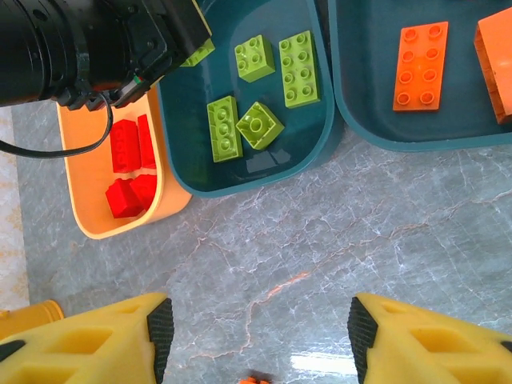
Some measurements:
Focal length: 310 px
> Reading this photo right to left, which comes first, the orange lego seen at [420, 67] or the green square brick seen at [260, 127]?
the orange lego
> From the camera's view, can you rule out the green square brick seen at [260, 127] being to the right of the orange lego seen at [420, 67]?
yes
